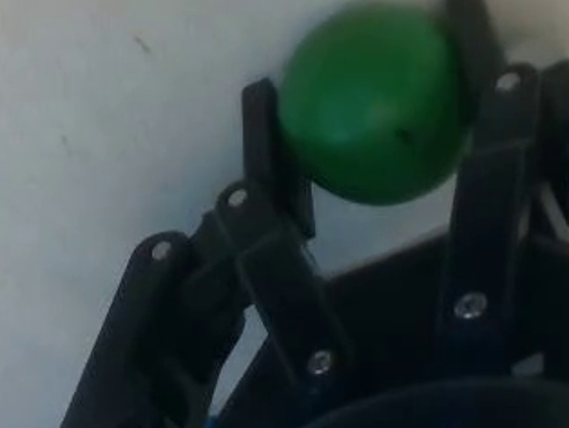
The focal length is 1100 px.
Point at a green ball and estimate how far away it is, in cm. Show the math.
Location: (376, 102)
Opposite edges: (356, 5), (386, 206)
Apparent span = sqrt((386 - 356)^2 + (206 - 5)^2) = 203 px
True span ≈ 4.5 cm
Depth = focal length * true span / apparent span = 1100 * 4.5 / 203 = 24.4 cm
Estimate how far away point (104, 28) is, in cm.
25.8
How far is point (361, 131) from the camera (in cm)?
22.5
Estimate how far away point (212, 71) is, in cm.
26.4
